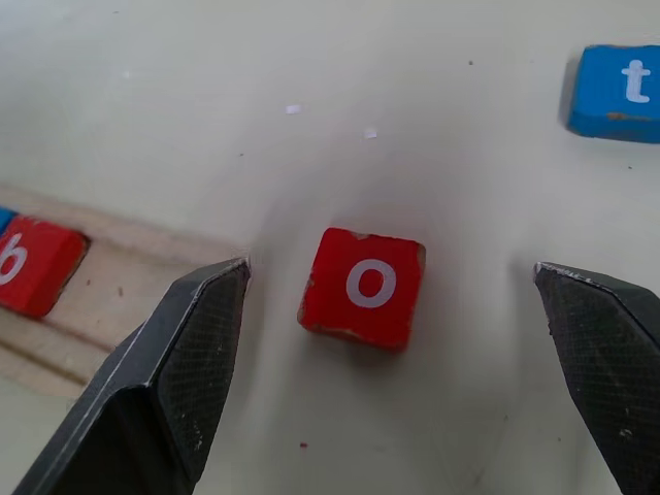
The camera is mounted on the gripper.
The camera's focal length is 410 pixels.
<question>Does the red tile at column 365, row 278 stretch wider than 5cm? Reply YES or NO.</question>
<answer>NO</answer>
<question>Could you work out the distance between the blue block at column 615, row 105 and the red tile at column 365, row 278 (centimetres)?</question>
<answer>9.0cm</answer>
